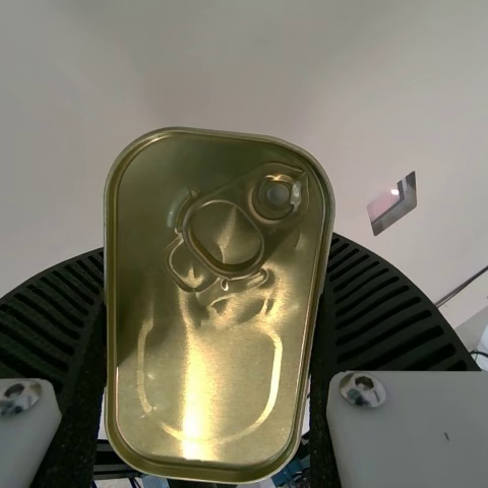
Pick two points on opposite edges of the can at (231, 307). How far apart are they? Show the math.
True size ~ 5.2 cm
Edge pixels: (106, 295), (315, 316)
Apparent size = sqrt((315 - 106)**2 + (316 - 295)**2) = 210 px
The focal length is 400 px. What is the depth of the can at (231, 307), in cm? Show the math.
Distance = focal length * true size / apparent size = 400 * 5.2 / 210 = 9.9 cm
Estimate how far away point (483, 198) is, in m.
0.458
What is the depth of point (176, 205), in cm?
9.5
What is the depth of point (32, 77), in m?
0.155
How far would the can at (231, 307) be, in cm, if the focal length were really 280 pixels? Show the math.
Distance = focal length * true size / apparent size = 280 * 5.2 / 210 = 6.9 cm
